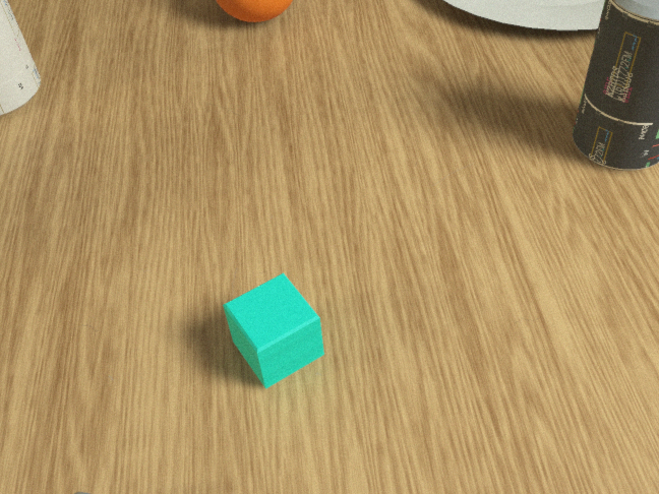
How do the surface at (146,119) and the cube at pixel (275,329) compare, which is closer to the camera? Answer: cube at pixel (275,329)
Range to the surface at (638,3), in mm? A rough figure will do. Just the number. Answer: 413
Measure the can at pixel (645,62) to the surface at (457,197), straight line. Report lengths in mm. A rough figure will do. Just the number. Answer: 142
